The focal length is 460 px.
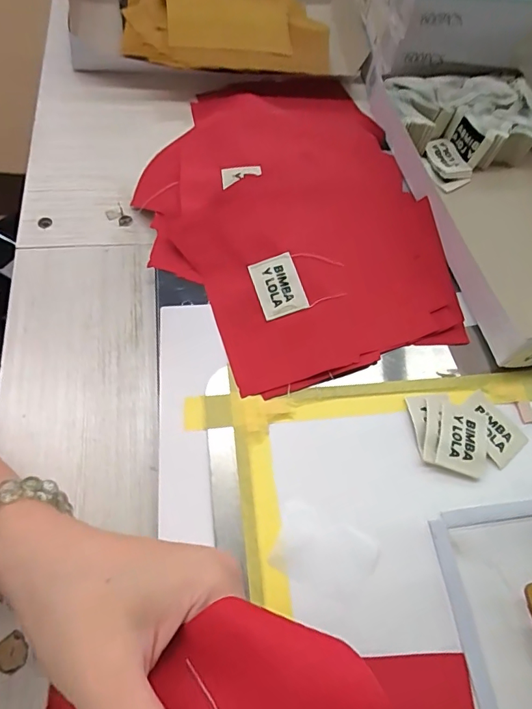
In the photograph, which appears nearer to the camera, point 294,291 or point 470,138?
point 294,291

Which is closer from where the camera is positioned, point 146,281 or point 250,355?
point 250,355

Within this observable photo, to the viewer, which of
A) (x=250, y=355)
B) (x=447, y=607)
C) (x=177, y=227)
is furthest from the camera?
(x=177, y=227)

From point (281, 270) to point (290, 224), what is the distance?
4.4 centimetres

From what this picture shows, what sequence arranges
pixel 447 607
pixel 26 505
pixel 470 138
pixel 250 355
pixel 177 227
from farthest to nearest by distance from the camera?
pixel 470 138 → pixel 177 227 → pixel 250 355 → pixel 447 607 → pixel 26 505

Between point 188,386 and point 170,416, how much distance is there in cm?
2.6

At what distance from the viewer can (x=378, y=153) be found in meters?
0.462

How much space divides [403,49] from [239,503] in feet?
1.518

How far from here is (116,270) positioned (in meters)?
0.389

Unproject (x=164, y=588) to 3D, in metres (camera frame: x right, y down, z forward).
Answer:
(-0.037, 0.085, 0.168)

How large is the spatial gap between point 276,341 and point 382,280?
0.105 meters

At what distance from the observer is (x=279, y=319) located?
1.149ft

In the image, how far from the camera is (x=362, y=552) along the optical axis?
296mm

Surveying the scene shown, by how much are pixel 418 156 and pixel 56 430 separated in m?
0.409

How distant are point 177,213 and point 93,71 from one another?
9.42 inches

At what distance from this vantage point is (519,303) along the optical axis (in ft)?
1.422

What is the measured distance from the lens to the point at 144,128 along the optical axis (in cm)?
46.1

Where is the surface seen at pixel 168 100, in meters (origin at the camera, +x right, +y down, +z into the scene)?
(-0.105, -0.273, 0.497)

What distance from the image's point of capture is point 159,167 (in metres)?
0.425

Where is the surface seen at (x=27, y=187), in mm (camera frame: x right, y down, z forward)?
(-216, -152, 419)

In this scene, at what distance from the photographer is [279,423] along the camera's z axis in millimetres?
324

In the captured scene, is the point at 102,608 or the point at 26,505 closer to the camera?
the point at 102,608

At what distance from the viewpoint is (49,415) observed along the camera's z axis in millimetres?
328
